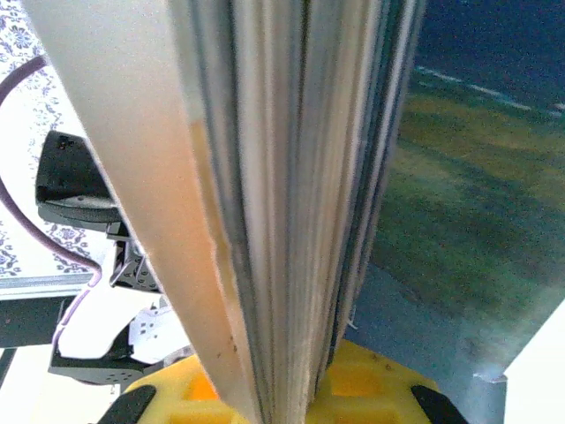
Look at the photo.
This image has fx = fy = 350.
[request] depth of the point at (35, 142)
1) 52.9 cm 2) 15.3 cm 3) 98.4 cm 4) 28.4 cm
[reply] 1)
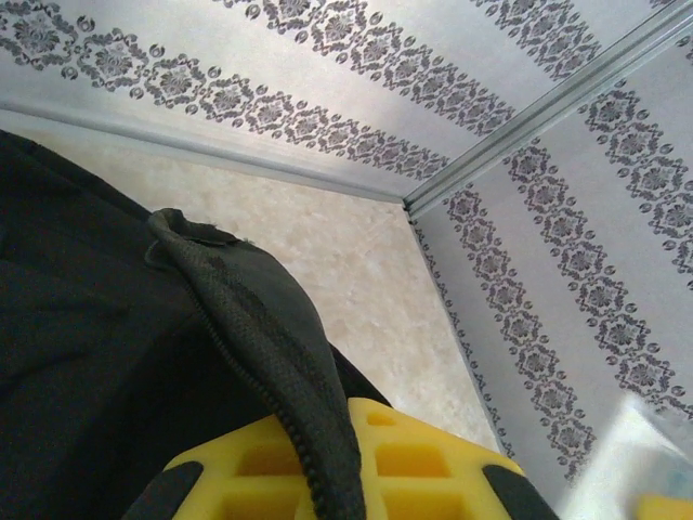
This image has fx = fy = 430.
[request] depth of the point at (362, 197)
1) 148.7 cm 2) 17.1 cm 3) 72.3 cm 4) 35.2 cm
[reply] 3)
